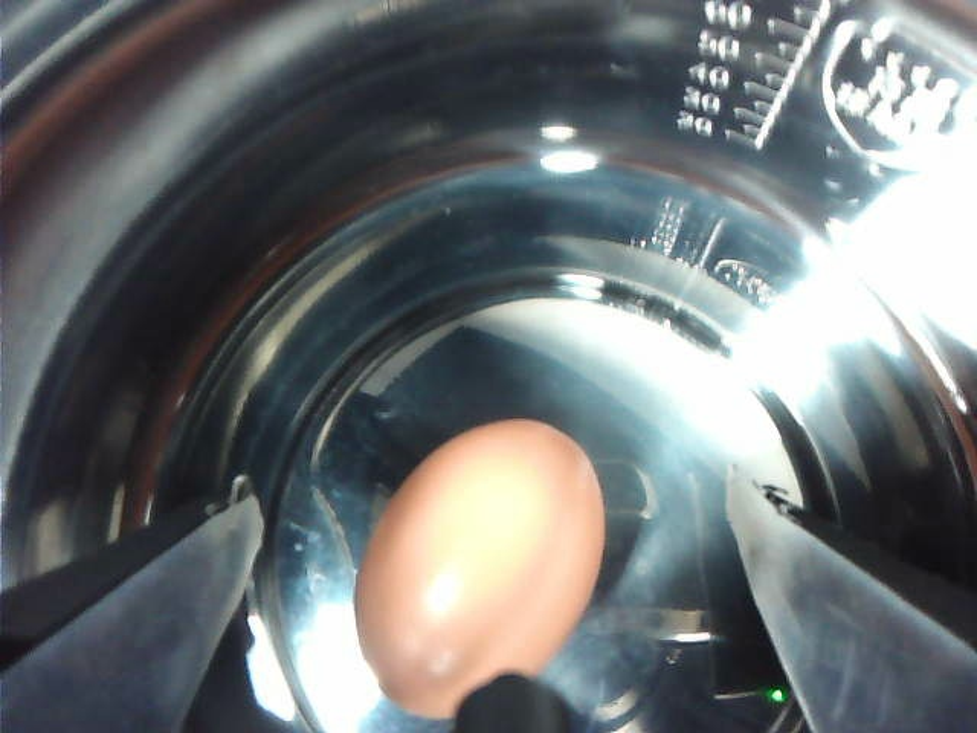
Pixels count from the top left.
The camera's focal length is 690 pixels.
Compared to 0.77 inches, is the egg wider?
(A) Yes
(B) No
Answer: (A)
